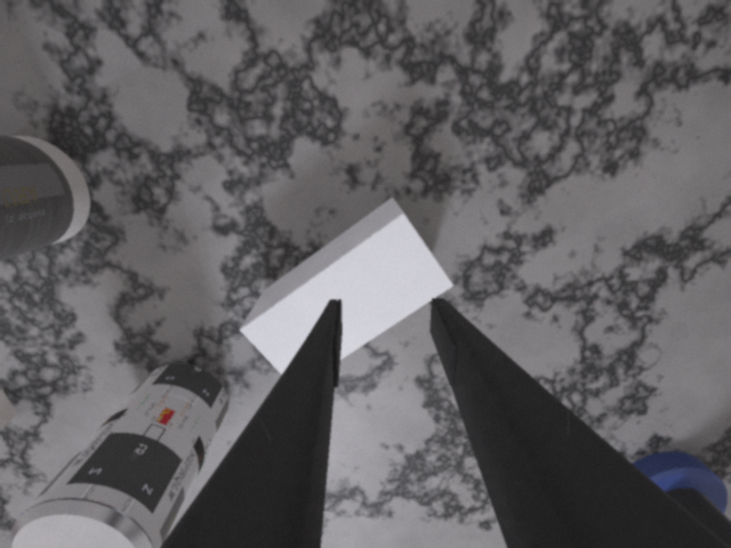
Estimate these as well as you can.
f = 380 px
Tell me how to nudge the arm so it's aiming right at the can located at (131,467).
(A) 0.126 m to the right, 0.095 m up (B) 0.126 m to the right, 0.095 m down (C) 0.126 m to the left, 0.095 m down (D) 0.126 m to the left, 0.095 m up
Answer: C
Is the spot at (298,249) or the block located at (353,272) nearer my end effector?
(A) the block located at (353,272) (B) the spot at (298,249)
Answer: A
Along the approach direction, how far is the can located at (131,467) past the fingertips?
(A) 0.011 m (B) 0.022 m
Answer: B
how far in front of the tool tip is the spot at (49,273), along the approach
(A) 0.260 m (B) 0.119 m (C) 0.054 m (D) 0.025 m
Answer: B
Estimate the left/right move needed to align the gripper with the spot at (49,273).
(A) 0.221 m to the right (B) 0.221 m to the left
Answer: B
